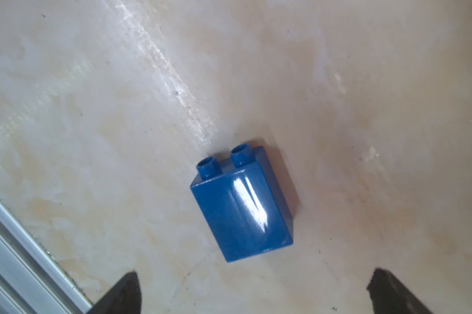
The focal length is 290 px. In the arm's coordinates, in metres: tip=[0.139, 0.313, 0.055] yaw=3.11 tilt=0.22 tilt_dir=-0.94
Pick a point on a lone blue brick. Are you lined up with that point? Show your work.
Lone blue brick: at (243, 205)
Going straight down, the gripper lands at: (260, 232)
Offset right in the picture ~ -0.006 m
Offset up in the picture ~ 0.012 m
Picture right, in the arm's axes = (cos(yaw), sin(yaw)) = (cos(3.11), sin(3.11)) = (-1.000, 0.032)
Picture up, in the arm's axes = (-sin(yaw), cos(yaw)) = (-0.032, -1.000)
Move = offset right * picture right + offset up * picture up = -0.006 * (-1.000, 0.032) + 0.012 * (-0.032, -1.000) = (0.006, -0.012) m
Goal = tip + move = (0.139, 0.313) + (0.006, -0.012) = (0.145, 0.301) m
Length of the move = sqrt(0.006**2 + (-0.012)**2) = 0.013 m
Lined up (within 0.02 m)? 0.013 < 0.02, so yes
